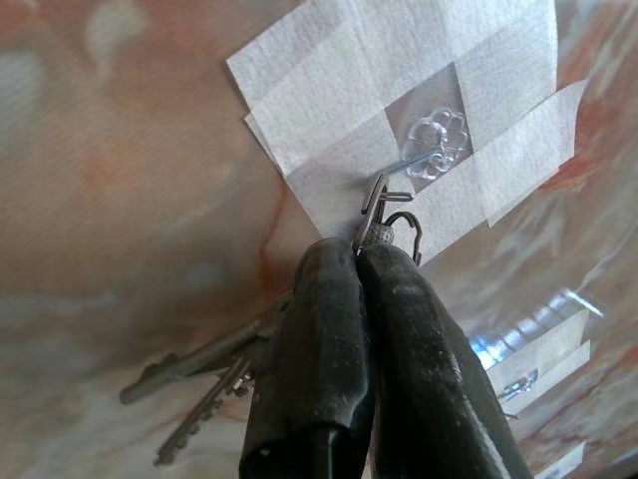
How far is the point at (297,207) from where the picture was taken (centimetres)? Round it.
11
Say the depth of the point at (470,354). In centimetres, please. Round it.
6
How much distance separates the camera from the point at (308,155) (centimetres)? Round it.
11
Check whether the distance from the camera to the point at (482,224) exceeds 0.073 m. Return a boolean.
True
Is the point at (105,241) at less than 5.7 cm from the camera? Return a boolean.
False
